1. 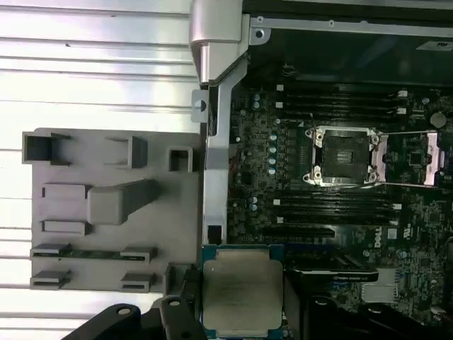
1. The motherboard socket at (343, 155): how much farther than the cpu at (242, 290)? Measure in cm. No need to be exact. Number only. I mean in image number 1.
20
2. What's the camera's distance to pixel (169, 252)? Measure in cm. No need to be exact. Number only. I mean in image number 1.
36
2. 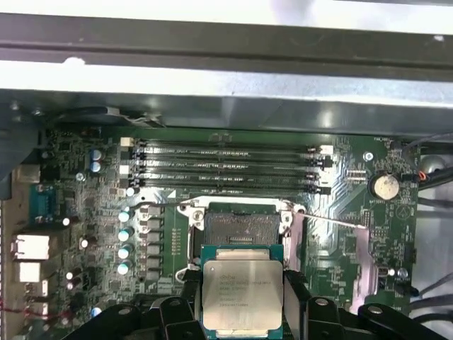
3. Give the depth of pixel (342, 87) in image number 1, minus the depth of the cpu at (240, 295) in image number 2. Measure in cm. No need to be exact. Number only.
20
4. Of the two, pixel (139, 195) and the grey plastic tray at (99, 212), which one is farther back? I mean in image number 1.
pixel (139, 195)
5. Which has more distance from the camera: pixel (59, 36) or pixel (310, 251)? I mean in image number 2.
pixel (310, 251)
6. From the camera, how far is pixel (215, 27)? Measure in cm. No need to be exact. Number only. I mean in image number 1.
19
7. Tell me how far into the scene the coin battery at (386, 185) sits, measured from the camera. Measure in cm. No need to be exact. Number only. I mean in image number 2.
22
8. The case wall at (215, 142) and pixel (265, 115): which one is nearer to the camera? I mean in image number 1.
case wall at (215, 142)
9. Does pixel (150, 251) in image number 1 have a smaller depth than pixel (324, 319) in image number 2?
no
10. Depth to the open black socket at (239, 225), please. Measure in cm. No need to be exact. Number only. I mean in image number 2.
22
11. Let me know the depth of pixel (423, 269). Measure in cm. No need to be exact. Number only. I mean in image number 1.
36
